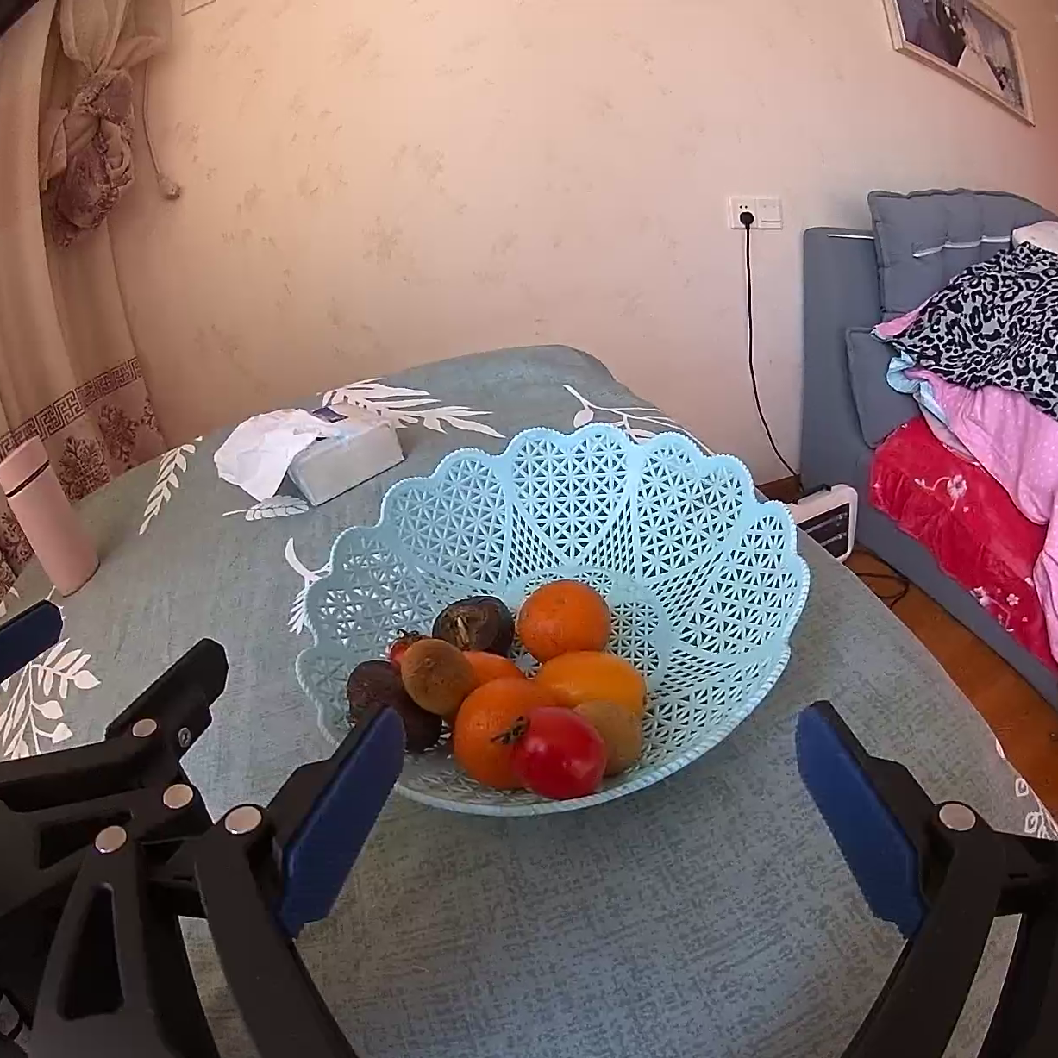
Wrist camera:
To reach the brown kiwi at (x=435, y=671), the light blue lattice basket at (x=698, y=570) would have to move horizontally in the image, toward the left.
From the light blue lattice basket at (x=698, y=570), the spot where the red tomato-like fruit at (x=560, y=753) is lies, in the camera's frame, 6.1 cm to the left, 5.0 cm down and 11.7 cm back.
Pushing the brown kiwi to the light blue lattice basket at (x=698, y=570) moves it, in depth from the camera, farther
